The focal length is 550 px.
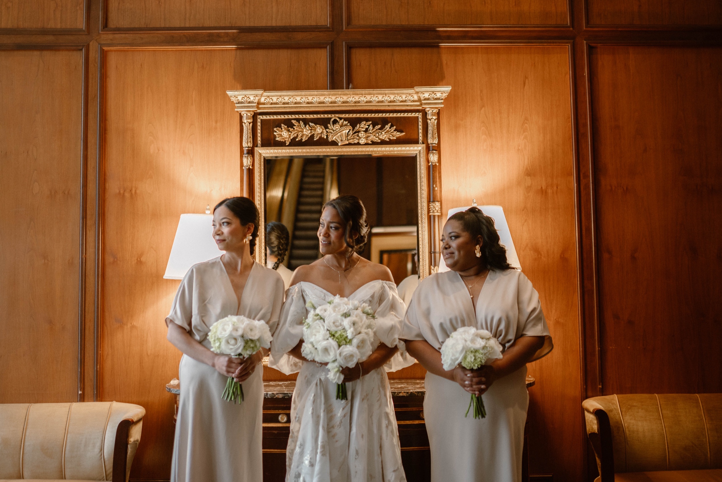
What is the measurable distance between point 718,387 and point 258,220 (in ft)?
11.6

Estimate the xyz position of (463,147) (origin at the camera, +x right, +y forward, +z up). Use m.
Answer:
(0.76, 4.10, 0.70)

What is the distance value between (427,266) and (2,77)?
3.45 metres

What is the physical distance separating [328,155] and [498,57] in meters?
1.50

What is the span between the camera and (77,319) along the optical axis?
4.05 m

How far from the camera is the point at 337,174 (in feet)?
13.0

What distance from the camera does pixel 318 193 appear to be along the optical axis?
3946mm

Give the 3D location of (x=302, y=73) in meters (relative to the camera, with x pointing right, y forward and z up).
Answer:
(-0.44, 4.14, 1.26)

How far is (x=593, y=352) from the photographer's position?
160 inches

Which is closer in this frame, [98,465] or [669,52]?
[98,465]

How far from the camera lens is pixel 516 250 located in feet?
13.5

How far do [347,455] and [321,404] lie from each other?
289 mm

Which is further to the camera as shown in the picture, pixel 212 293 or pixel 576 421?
pixel 576 421

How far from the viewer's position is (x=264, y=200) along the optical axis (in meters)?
3.96

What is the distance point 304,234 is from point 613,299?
7.60ft

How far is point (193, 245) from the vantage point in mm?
3618

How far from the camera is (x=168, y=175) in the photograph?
13.4 feet

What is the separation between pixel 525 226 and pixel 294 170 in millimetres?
1746

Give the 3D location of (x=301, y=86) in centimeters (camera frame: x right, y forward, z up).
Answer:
(-45, 414, 116)

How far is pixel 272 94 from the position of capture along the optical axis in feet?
13.0
